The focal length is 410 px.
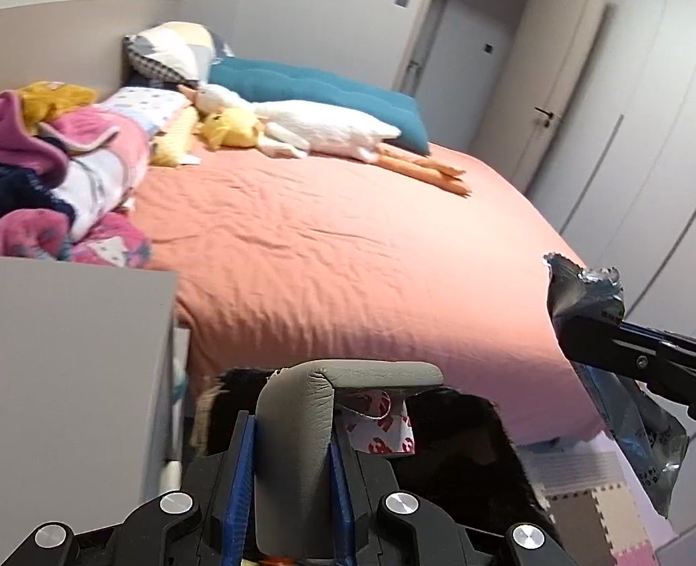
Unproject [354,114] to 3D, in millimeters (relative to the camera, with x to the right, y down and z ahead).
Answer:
(42, -655, 1502)

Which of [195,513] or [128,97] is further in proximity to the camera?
[128,97]

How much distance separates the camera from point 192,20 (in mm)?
2119

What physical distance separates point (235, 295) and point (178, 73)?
117.1 centimetres

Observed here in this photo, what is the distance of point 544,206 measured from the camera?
2408 millimetres

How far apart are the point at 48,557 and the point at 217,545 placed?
0.033m

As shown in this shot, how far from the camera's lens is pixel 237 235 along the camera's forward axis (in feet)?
2.914

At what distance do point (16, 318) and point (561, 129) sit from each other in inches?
110.00

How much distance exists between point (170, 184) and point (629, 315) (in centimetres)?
203.0

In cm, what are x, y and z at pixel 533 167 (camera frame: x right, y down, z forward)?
(119.3, -75.6, 236.8)

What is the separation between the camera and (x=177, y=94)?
1.334 metres

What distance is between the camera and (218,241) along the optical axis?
2.782 feet

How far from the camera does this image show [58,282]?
0.268 meters

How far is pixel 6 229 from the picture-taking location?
325 millimetres

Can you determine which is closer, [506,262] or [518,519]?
[518,519]

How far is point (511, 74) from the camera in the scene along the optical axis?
2.667 m

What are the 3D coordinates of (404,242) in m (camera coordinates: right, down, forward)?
(0.155, -0.113, 1.118)

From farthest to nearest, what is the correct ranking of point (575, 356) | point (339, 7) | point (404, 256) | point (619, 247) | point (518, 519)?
point (339, 7) > point (619, 247) > point (404, 256) > point (518, 519) > point (575, 356)

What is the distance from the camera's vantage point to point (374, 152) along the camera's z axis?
1557mm

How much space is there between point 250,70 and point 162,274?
1.633m

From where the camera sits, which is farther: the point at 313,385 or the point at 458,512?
the point at 458,512

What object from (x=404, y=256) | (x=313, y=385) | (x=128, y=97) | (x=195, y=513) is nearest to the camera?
(x=195, y=513)

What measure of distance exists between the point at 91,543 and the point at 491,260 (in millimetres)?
1258
